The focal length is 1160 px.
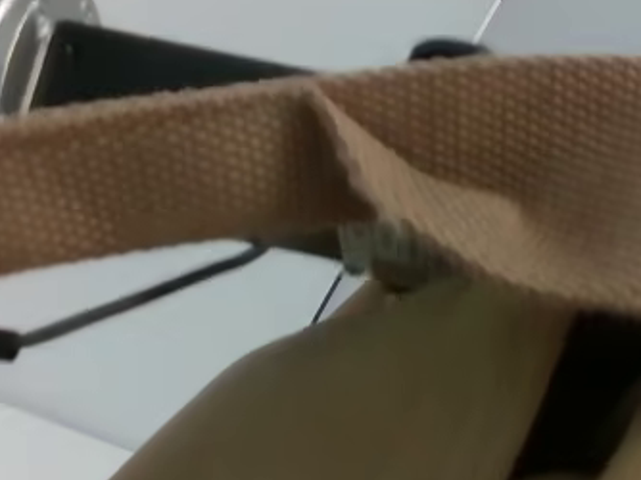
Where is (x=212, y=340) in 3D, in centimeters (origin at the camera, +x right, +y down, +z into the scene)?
(-7.8, 7.3, 84.4)

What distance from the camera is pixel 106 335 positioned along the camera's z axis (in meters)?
0.803

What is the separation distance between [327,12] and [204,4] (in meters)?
0.088

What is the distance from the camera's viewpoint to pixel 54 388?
0.799 metres

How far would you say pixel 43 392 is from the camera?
2.615 ft

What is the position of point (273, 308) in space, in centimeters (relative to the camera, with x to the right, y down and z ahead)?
(-3.5, 5.0, 86.0)

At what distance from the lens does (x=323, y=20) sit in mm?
804

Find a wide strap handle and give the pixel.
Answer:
[390, 158]

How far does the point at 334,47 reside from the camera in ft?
2.668

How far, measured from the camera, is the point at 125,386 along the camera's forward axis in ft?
2.699

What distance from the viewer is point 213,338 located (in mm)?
844

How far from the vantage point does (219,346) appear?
2.780 feet

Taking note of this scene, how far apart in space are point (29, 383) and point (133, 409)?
0.077m
